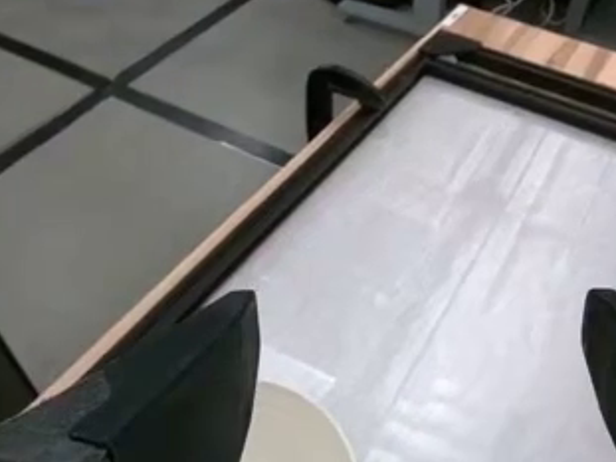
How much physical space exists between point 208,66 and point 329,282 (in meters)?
1.458

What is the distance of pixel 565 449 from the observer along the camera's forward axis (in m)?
0.448

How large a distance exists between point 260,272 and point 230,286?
0.029 m

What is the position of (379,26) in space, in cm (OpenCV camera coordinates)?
(23.5, -66.4, 204.9)

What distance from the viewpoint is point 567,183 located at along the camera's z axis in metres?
0.640

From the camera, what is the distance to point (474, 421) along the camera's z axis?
0.465 m

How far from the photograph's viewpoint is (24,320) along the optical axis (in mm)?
1288

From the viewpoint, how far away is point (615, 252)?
0.575 metres

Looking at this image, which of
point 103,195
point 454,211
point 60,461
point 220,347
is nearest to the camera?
point 60,461

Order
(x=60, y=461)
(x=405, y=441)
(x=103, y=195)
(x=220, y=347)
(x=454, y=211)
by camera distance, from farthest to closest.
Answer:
1. (x=103, y=195)
2. (x=454, y=211)
3. (x=405, y=441)
4. (x=220, y=347)
5. (x=60, y=461)

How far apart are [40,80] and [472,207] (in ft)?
5.094

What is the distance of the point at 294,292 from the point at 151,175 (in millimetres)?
1105

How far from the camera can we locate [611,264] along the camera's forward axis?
1.856 ft

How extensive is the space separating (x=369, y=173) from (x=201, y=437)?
580mm

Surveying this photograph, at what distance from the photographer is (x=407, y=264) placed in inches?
22.30

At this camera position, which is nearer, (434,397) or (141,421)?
(141,421)

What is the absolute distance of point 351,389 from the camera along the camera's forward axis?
1.585ft

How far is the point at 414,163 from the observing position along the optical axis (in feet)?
2.170

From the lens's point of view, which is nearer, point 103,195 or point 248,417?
point 248,417

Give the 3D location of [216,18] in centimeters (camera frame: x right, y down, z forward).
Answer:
(-29.2, -69.3, 209.7)

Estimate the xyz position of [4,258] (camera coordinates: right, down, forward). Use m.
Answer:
(-0.628, 0.056, 1.392)

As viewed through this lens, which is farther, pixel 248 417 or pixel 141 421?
pixel 248 417

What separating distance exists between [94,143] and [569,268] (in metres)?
1.348
